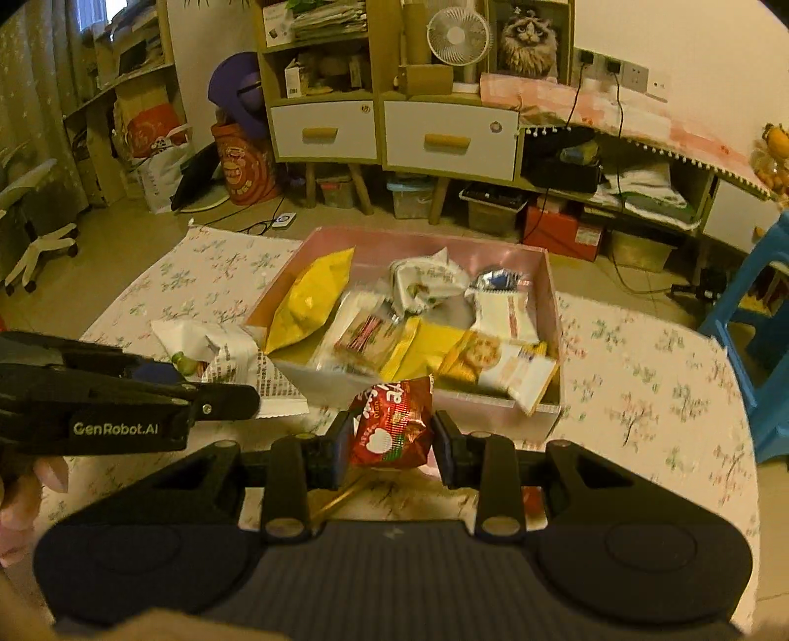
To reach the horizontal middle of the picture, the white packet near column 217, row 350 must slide right.
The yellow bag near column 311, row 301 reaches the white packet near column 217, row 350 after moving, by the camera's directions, 2.2 centimeters left, 3.6 centimeters down and 12.7 centimeters back.
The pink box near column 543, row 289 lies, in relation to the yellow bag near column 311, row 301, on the right side of it in the image.
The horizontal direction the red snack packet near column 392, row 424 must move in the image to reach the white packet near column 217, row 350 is left.
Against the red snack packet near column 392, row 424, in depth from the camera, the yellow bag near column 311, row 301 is farther.
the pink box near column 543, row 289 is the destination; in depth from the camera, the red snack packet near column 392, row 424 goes farther
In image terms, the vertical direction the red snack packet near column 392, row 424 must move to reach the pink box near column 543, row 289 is up.
